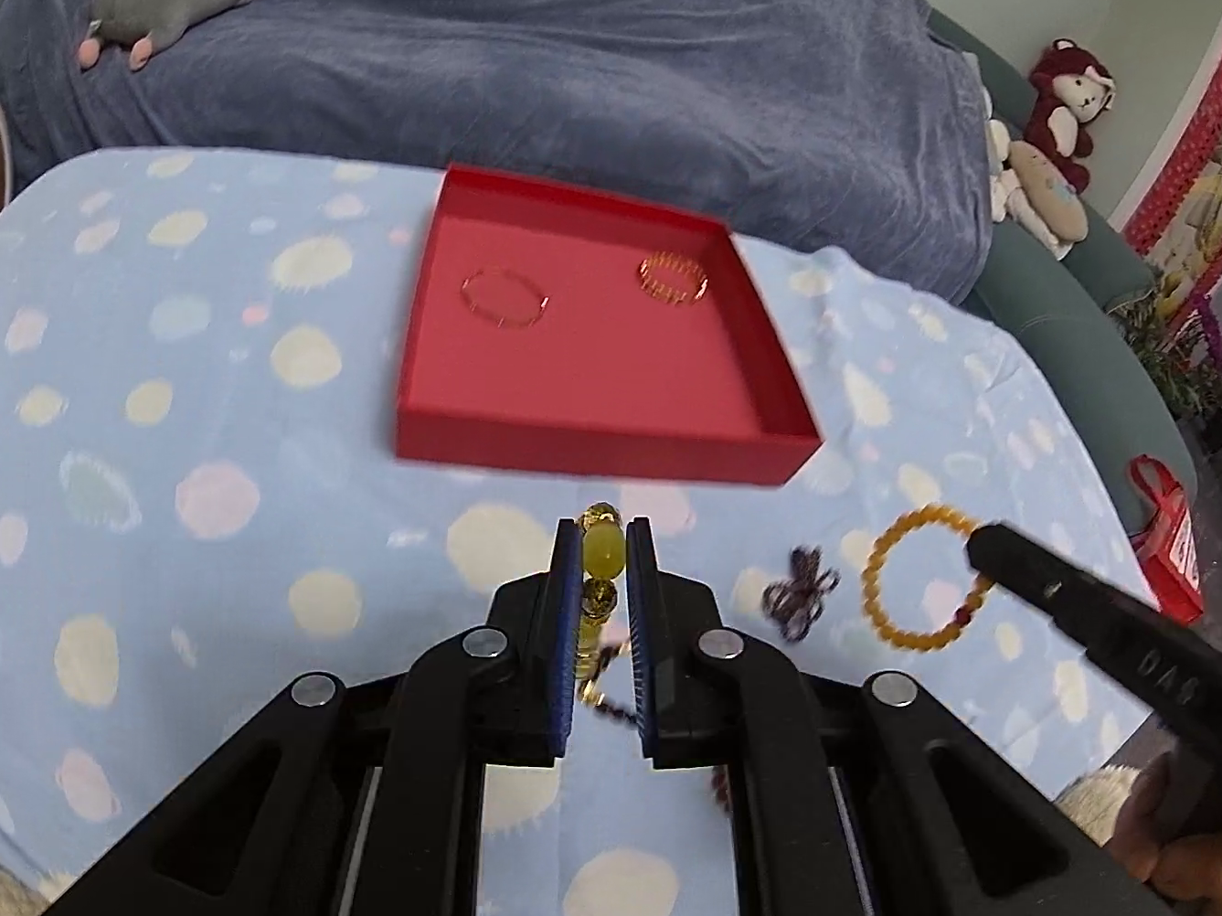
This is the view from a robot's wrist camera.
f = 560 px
nearest to cam (the red tray seen at column 624, row 382|the light-blue dotted cloth seen at column 142, row 399): light-blue dotted cloth
width of the red tray seen at column 624, row 382 in scene (millimeters): 255
